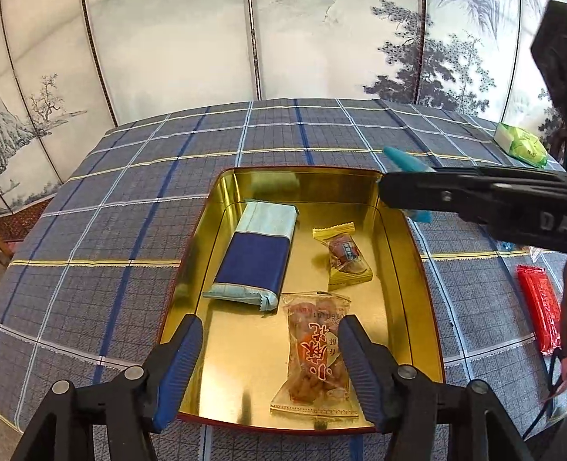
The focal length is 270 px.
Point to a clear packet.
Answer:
[316,355]

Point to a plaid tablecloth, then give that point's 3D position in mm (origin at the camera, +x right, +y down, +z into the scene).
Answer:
(98, 224), at (-250, -13, 302)

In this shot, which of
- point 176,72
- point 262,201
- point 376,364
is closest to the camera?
point 376,364

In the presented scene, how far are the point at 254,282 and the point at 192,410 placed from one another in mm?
113

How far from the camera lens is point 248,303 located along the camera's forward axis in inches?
8.20

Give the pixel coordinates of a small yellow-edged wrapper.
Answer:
(344, 254)

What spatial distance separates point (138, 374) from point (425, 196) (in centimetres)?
13.6

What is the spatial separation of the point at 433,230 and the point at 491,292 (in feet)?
0.321

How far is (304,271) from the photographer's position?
0.240 meters

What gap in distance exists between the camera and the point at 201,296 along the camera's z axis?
0.723 feet

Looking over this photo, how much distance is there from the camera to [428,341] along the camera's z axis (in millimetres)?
148

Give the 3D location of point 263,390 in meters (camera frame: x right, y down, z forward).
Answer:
(-0.013, 0.112, 0.165)

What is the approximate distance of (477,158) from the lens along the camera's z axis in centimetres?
40.7

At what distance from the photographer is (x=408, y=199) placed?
12.1 centimetres

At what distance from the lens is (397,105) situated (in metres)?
0.587

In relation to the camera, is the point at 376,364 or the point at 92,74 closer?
the point at 376,364

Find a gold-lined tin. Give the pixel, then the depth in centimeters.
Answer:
(403, 232), 21.4 centimeters

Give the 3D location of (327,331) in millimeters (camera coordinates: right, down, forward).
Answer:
(31, 70, 176)

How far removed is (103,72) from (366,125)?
799 mm

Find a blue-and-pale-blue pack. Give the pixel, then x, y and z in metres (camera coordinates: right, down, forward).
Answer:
(253, 254), at (-0.026, 0.021, 0.233)

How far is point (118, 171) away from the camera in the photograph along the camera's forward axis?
1.316ft

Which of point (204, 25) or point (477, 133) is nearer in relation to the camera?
point (477, 133)
